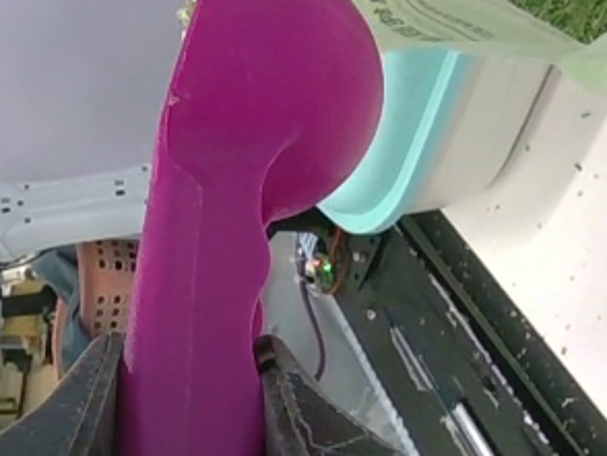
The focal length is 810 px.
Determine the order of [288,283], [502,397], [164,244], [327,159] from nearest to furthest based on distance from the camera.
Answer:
[164,244]
[327,159]
[502,397]
[288,283]

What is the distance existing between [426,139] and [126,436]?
0.405m

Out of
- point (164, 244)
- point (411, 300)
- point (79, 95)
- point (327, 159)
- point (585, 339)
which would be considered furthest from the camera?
point (79, 95)

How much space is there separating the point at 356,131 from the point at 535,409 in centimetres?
42.1

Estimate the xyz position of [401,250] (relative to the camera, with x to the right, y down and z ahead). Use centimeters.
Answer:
(7.9, 1.9, 68.6)

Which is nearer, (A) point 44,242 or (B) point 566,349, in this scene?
(B) point 566,349

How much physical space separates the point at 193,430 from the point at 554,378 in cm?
45.7

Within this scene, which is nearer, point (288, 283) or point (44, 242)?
point (44, 242)

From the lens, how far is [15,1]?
2.855 feet

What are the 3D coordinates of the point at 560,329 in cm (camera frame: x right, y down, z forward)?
(15.9, 6.4, 52.5)

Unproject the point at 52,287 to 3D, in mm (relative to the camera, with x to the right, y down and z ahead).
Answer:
(-372, 89, 1161)

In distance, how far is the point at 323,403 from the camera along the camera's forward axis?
109mm

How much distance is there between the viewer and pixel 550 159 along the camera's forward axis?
0.540 m

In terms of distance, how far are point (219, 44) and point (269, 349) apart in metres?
0.060

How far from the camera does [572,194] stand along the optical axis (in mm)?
521

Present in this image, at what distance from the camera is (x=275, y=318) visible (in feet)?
2.982

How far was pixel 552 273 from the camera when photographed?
21.03 inches

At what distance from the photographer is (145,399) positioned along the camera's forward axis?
0.372ft

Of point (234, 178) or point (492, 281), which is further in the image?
point (492, 281)

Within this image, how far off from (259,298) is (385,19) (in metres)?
0.233

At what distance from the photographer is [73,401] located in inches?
4.17

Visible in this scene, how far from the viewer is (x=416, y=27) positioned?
0.339 meters

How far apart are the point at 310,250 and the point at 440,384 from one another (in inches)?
9.85
